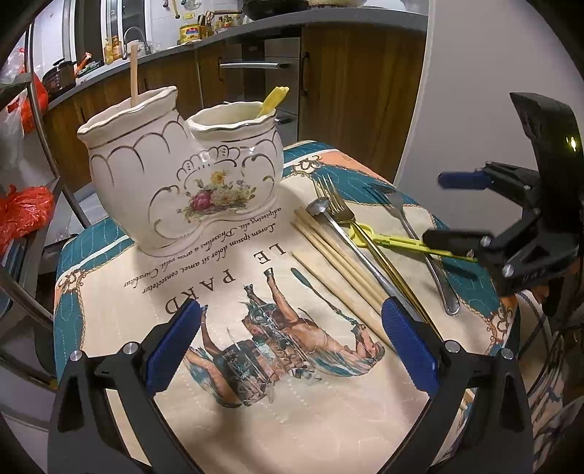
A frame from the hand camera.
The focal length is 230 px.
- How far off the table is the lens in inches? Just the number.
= 5.8
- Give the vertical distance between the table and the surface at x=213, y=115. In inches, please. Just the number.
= 3.6
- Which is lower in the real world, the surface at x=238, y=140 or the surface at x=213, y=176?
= surface at x=213, y=176
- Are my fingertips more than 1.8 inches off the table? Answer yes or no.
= No.
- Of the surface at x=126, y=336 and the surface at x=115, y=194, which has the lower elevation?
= surface at x=126, y=336
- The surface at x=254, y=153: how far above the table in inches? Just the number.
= 2.7
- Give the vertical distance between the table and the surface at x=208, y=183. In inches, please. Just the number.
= 2.1
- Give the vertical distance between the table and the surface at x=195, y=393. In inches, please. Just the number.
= 0.0
